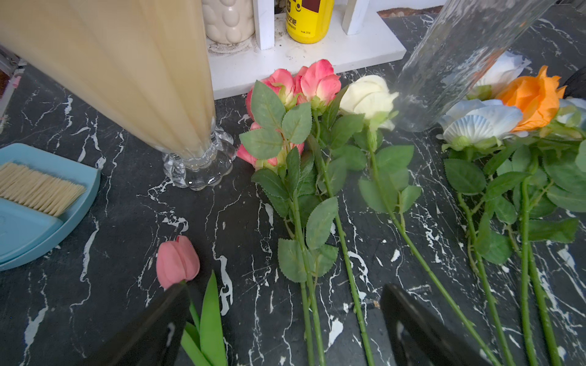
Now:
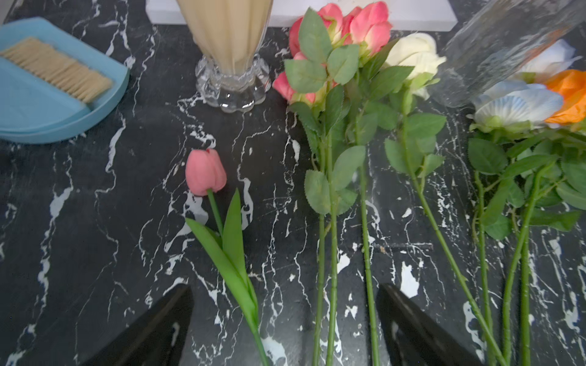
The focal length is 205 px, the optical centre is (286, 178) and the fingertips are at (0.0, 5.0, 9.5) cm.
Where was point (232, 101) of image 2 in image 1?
[199, 178]
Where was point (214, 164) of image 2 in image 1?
[182, 254]
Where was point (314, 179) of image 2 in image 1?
[286, 248]
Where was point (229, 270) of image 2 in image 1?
out of view
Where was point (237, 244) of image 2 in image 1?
[216, 338]
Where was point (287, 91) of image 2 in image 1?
[250, 158]
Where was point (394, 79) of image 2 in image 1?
[349, 128]
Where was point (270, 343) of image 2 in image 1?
out of view
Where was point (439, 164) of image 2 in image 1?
[418, 195]
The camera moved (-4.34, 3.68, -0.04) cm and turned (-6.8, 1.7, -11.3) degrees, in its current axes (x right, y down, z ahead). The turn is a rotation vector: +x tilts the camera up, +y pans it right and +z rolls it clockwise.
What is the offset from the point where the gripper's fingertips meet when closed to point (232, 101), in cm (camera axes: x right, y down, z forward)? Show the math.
In image 1: (199, 178)
Lens distortion: small
With the camera's turn undone = (199, 178) rotated by (6.8, -1.7, 11.3) degrees = (195, 135)
Shift in x = 195 − 232 = -37 px
Pixels from centre = 195 − 286 = -91 px
Depth = (focal length × move right − pixels from centre × move ahead) ÷ shift = (205 × (-4.34) − (-91) × (-0.04)) ÷ (-37) = (-889.7 − 3.64) ÷ (-37) = -893.34 ÷ (-37) = 24.1 cm
Right of the camera ≈ -6.4 cm
Down from the camera ≈ -8.5 cm
From the fingertips = (right, down, depth) − fingertips = (-6.4, -8.5, 24.1) − (0.0, 5.0, 9.5) = (-6.4, -13.5, 14.6) cm
Between the fingers? no
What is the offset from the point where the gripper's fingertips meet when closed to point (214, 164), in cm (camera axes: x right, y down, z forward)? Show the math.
In image 1: (182, 254)
Lens distortion: small
With the camera's turn undone = (182, 254) rotated by (6.8, -1.7, 11.3) degrees = (167, 207)
Shift in x = 167 − 214 = -47 px
Pixels from centre = 167 − 286 = -119 px
Depth = (focal length × move right − pixels from centre × move ahead) ÷ shift = (205 × (-4.34) − (-119) × (-0.04)) ÷ (-47) = (-889.7 − 4.76) ÷ (-47) = -894.46 ÷ (-47) = 19.0 cm
Right of the camera = (x − centre x) × depth ÷ focal length = (214 − 286) × 19.0 ÷ 205 = -6.7 cm
Down from the camera = (y − centre y) × depth ÷ focal length = (164 − 178) × 19.0 ÷ 205 = -1.3 cm
From the fingertips = (right, down, depth) − fingertips = (-6.7, -1.3, 19.0) − (0.0, 5.0, 9.5) = (-6.7, -6.3, 9.5) cm
Between the fingers? no
